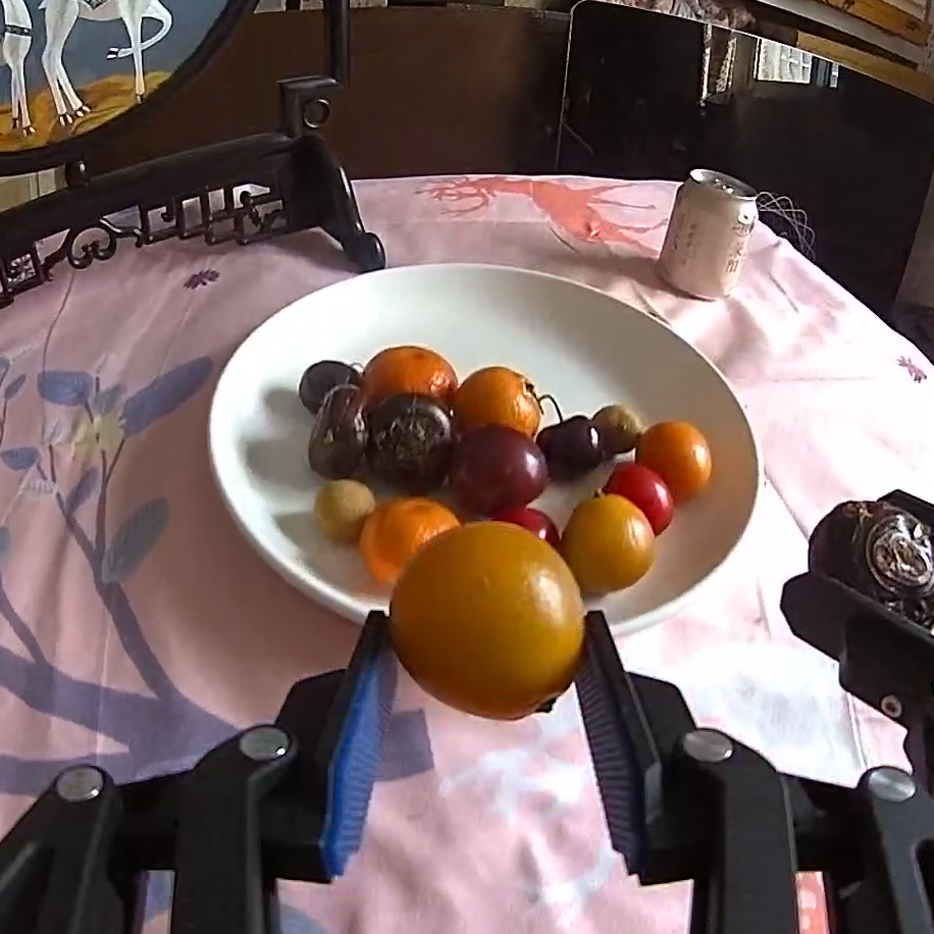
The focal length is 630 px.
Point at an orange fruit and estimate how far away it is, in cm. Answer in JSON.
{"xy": [484, 609], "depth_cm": 10.4}
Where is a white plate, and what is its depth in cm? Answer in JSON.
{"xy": [592, 351], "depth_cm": 36.0}
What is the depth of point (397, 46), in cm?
89.5
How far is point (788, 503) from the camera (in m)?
0.303
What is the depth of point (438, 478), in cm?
26.3
